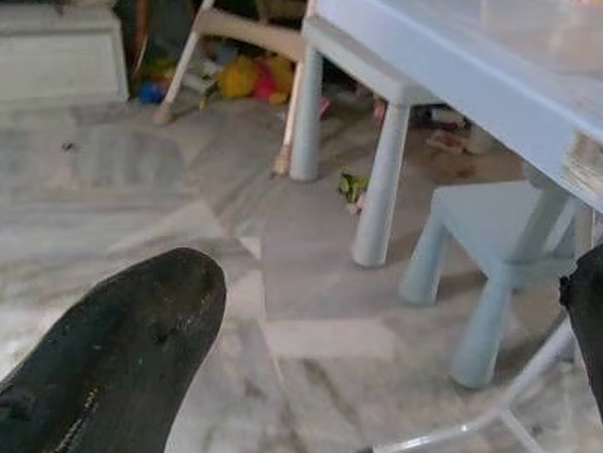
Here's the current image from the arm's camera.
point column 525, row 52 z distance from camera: 41.2 centimeters
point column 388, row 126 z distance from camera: 121.1 centimeters
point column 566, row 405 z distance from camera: 105.3 centimeters
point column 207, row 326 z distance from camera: 9.6 centimeters
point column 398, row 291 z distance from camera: 130.4 centimeters
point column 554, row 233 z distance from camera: 94.7 centimeters
